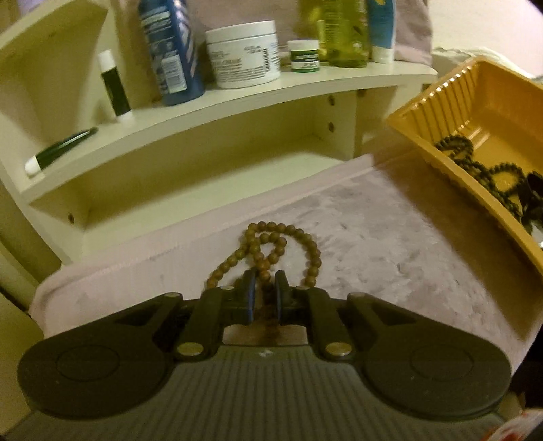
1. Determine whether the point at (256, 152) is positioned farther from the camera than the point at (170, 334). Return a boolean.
True
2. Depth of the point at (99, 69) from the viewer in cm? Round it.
About 18 cm
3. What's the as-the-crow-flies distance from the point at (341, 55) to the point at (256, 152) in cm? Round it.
About 15 cm
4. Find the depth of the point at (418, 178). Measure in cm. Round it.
About 22 cm
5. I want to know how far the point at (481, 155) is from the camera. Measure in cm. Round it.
About 20 cm
